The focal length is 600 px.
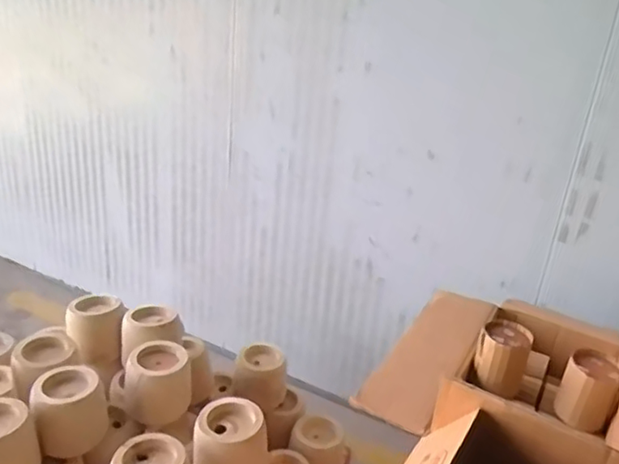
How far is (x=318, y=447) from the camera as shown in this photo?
147.4cm

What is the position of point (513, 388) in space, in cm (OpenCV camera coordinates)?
(34.9, 26.8, 103.0)

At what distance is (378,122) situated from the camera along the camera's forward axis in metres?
1.537

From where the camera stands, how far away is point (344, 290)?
5.880ft

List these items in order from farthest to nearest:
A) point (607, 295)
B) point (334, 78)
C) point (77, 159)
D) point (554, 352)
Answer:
1. point (77, 159)
2. point (334, 78)
3. point (607, 295)
4. point (554, 352)

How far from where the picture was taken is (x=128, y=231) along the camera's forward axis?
7.029 ft

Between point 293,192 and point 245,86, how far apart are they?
1.080 feet

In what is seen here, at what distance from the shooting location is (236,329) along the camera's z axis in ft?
6.617

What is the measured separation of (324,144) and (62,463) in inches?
38.32

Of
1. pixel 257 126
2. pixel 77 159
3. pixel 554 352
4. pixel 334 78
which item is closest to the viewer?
pixel 554 352

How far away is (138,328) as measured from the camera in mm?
1382

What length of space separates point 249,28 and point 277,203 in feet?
1.625

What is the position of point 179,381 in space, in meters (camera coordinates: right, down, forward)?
(-0.269, 0.310, 1.255)

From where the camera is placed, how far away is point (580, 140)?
51.97 inches

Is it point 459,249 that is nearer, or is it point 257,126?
point 459,249

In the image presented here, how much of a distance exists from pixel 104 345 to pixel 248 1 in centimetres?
95.1

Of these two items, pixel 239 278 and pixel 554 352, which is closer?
pixel 554 352

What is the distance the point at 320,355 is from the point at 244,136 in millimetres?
714

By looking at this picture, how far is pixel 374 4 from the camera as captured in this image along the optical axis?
4.778 feet

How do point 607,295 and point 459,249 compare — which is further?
point 459,249

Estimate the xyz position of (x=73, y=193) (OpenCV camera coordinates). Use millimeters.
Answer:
(-883, -146, 2272)

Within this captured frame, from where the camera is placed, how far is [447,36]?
4.636 feet

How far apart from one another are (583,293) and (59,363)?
3.875 feet
